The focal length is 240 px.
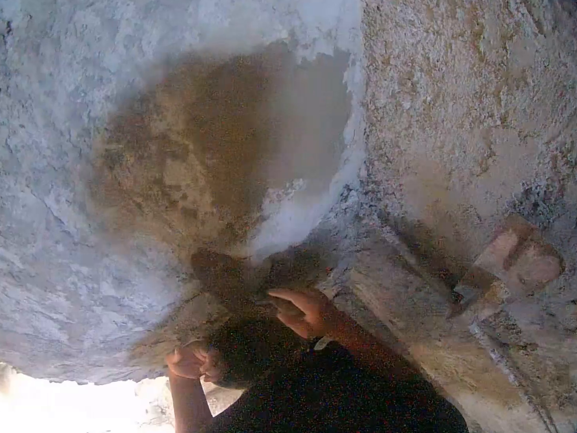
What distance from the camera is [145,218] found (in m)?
0.23

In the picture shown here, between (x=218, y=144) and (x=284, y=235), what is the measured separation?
0.29 metres

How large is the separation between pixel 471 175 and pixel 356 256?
28.19 inches

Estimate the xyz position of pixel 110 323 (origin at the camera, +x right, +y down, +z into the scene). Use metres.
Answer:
(-0.266, 0.164, 0.268)

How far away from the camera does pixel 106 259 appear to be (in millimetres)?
216

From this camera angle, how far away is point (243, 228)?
379 millimetres

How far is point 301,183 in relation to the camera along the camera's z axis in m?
0.40

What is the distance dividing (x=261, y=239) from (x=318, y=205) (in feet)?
0.51

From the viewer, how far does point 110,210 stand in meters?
0.19

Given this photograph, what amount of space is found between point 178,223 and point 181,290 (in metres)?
0.15

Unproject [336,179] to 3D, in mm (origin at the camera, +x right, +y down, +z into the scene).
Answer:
(98, -75, 485)

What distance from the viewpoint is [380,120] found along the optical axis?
36.4cm

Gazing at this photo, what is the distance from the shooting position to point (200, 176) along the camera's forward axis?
10.05 inches

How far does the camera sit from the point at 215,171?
265 millimetres

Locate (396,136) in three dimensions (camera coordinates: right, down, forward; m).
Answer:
(0.183, -0.134, 0.365)

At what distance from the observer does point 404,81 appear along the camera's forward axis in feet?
0.90
